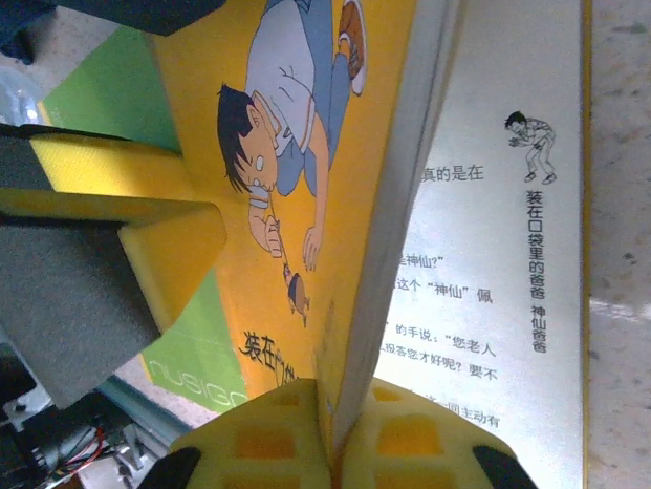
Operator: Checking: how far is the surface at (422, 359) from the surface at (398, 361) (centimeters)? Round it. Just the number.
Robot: 1
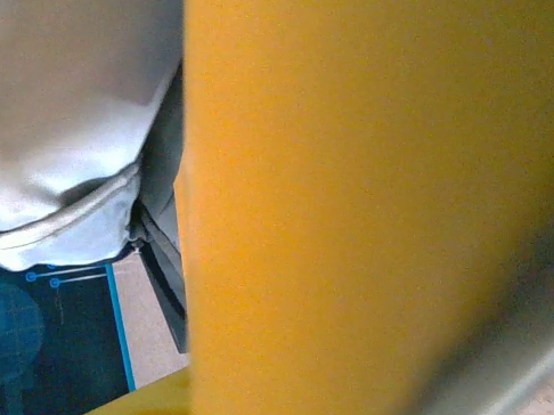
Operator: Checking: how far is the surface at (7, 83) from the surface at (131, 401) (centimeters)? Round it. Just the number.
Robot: 16
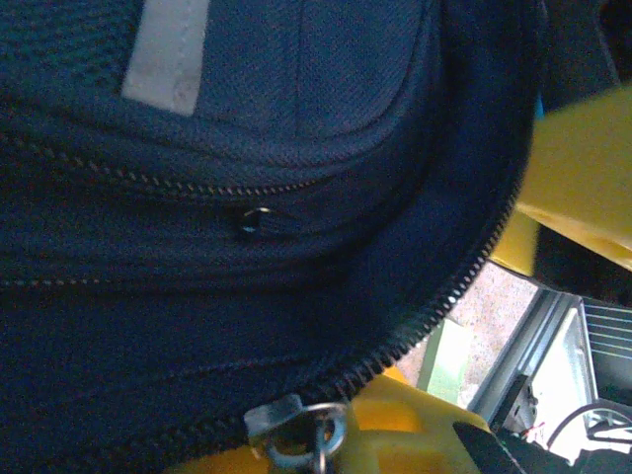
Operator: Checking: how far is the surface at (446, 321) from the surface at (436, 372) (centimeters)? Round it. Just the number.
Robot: 4
